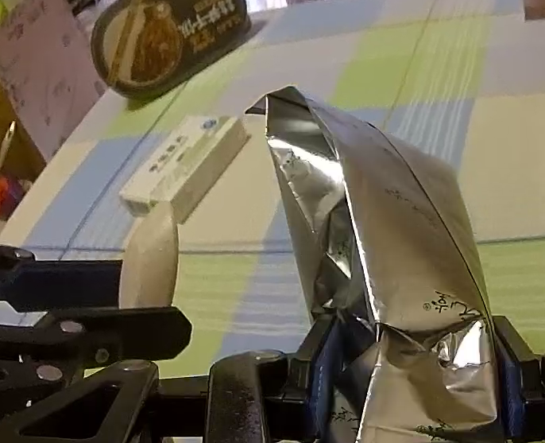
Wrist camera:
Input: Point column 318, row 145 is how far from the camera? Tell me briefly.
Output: I'd say 137 millimeters.
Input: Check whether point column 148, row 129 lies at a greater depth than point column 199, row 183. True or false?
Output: True
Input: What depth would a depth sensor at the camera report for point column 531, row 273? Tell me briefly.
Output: Close to 351 millimeters.
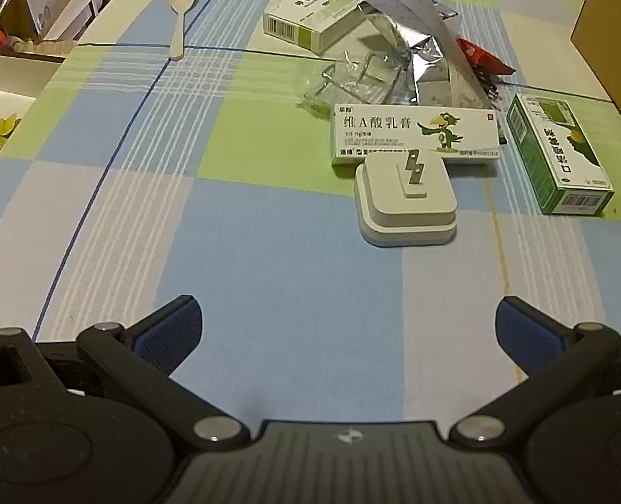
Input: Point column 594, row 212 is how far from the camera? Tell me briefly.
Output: I'd say 306 millimeters.
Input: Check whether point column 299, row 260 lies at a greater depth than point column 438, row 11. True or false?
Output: False
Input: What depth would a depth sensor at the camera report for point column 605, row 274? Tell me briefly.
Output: Close to 281 millimeters.
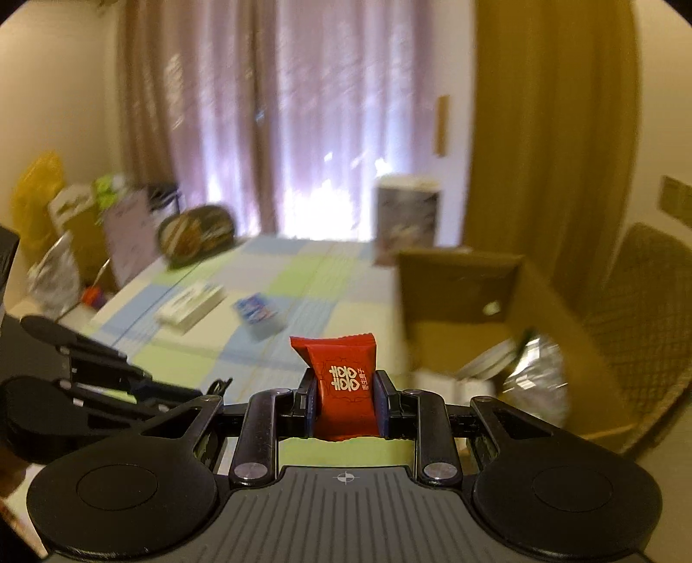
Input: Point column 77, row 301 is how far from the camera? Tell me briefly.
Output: I'd say 984 millimeters.
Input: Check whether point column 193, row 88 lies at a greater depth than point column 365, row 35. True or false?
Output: True
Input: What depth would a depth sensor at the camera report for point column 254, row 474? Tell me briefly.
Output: Close to 56 millimeters.
